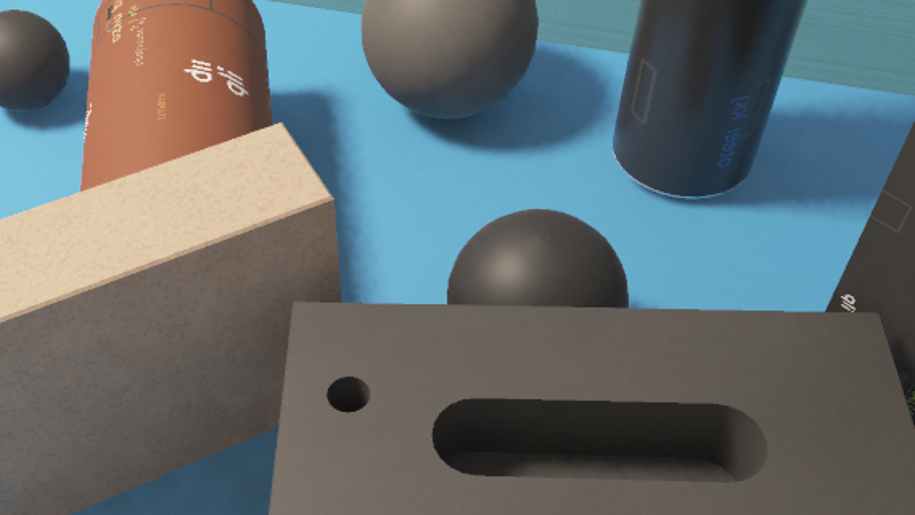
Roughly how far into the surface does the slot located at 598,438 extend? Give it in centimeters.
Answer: 2.5 centimetres
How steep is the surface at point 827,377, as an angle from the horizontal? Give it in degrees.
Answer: 0°
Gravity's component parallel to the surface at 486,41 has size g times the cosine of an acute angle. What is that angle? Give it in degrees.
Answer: 26°
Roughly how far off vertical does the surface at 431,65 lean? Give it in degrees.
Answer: 13°
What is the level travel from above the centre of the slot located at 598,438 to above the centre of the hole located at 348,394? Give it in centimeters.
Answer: 6.1 centimetres
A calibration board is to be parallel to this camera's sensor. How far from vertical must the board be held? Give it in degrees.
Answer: 48°
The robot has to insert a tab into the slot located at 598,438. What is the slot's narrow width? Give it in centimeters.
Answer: 2.2 centimetres
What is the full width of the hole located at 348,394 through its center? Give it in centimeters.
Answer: 1.1 centimetres
